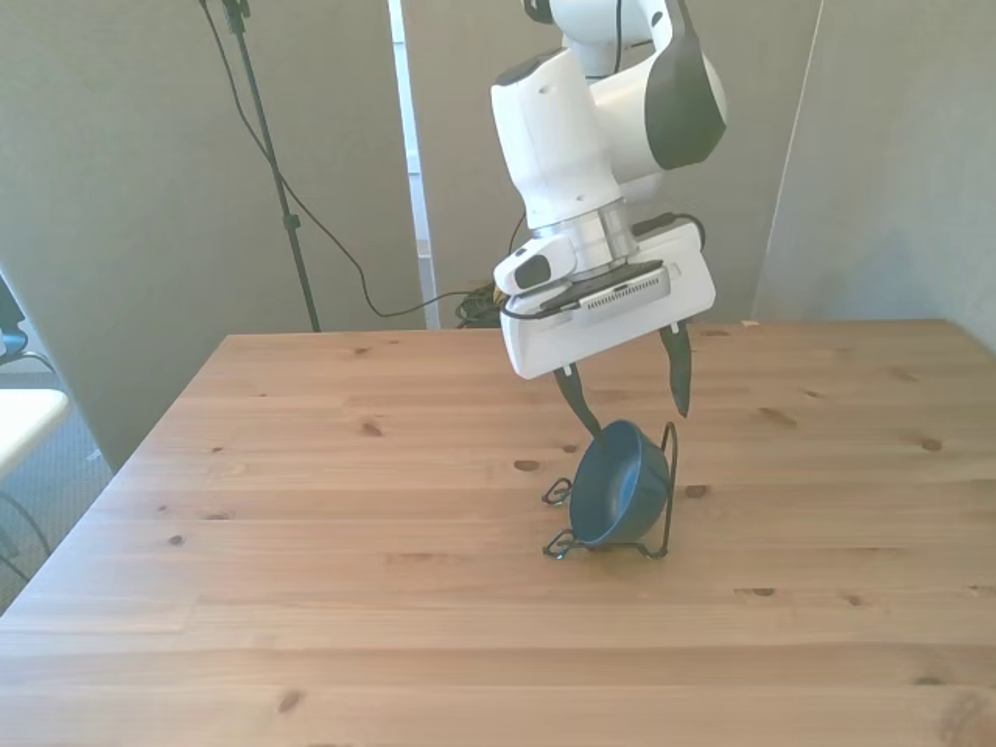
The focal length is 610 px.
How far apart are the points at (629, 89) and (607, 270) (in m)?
0.157
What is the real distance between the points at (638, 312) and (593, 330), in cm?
4.5
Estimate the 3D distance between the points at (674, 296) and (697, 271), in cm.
3.0
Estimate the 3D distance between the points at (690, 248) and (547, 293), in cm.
13.8
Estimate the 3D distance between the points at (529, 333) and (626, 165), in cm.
17.7
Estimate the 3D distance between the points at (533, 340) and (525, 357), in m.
0.017
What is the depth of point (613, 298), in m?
0.551
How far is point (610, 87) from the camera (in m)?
0.543
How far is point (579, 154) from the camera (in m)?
0.491
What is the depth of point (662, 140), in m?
0.526
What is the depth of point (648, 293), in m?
0.554
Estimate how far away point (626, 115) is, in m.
0.530
